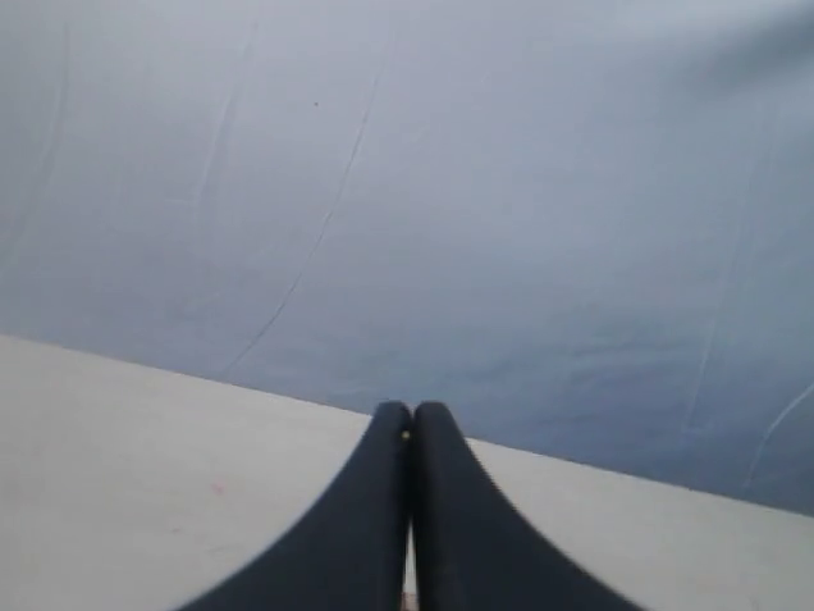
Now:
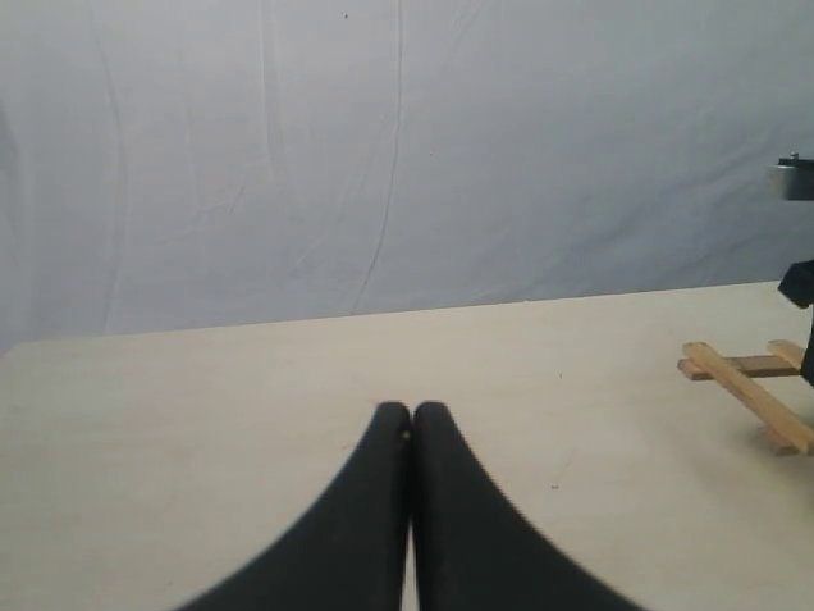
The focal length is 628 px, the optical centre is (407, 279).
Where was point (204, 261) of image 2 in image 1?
[98, 277]
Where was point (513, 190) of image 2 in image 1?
[411, 308]
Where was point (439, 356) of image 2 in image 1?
[293, 455]
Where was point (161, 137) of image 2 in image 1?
[100, 150]
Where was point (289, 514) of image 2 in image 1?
[102, 593]
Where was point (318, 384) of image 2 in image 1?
[170, 453]
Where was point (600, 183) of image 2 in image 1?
[486, 328]
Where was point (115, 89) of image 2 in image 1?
[71, 90]
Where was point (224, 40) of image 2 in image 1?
[195, 87]
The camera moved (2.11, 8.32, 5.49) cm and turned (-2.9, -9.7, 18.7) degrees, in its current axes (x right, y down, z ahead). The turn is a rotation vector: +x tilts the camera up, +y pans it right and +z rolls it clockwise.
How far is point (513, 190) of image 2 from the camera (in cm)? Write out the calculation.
Same point in image 1: (411, 308)
Lens distortion: small
Corrected for the turn = (411, 308) rotated by (2.9, 9.7, -18.7) degrees = (521, 257)
Parallax in y = 257 − 190 = 67 px
Pixels from centre = 257 − 279 = -22 px
Depth = (focal length × move down − pixels from centre × move ahead) ÷ parallax = (628 × 8.32 − (-22) × 5.49) ÷ 67 = (5224.96 − (-120.78)) ÷ 67 = 5345.74 ÷ 67 = 79.8 cm
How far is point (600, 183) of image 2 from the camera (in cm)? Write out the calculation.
Same point in image 1: (486, 328)
Lens distortion: small
Corrected for the turn = (486, 328) rotated by (2.9, 9.7, -18.7) degrees = (602, 251)
Parallax in y = 251 − 183 = 68 px
Pixels from centre = 251 − 279 = -28 px
Depth = (focal length × move down − pixels from centre × move ahead) ÷ parallax = (628 × 8.32 − (-28) × 5.49) ÷ 68 = (5224.96 − (-153.72)) ÷ 68 = 5378.68 ÷ 68 = 79.1 cm
